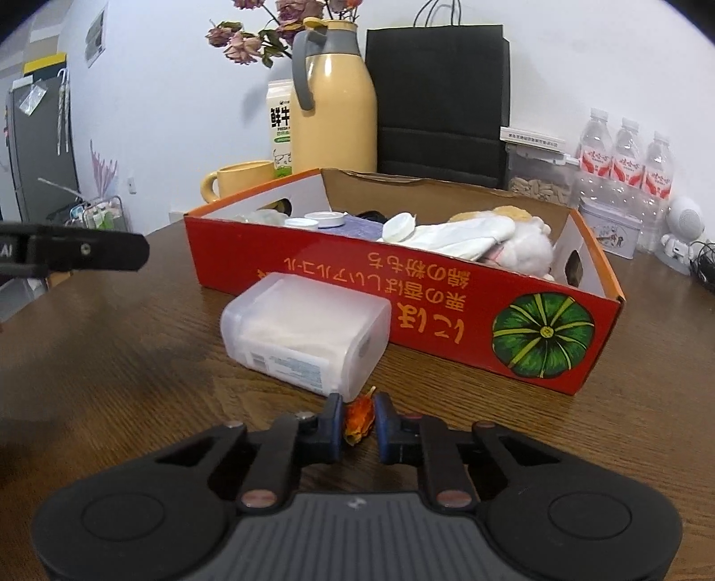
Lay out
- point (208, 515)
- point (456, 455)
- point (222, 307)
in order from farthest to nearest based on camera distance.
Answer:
point (222, 307), point (456, 455), point (208, 515)

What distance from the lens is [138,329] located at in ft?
0.770

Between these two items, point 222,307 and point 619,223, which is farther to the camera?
point 619,223

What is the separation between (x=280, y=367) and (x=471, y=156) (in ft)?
1.509

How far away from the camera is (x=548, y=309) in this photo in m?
0.153

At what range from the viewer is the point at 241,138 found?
808mm

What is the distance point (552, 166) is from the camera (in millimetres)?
386

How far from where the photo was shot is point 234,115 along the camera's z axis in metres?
0.776

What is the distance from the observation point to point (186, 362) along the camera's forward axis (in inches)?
8.02

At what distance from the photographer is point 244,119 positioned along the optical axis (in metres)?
0.768

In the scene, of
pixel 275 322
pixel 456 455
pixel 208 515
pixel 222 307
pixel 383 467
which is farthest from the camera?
pixel 222 307

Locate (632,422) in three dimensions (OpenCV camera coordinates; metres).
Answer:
(0.174, 0.063, 0.150)

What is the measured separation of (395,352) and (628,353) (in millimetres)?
196

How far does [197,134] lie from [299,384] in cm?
109.2

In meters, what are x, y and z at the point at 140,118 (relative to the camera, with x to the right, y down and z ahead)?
(-0.930, -0.870, 0.983)

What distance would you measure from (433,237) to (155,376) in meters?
0.220

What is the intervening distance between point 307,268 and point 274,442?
151 mm

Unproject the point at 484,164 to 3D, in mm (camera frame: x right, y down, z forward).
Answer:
(197, -249, 452)

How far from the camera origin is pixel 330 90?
15.07 inches

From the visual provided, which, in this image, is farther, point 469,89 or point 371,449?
point 469,89

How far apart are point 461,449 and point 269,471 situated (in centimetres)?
5.2

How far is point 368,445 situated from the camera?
6.02 inches

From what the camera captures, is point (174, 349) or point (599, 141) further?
point (599, 141)
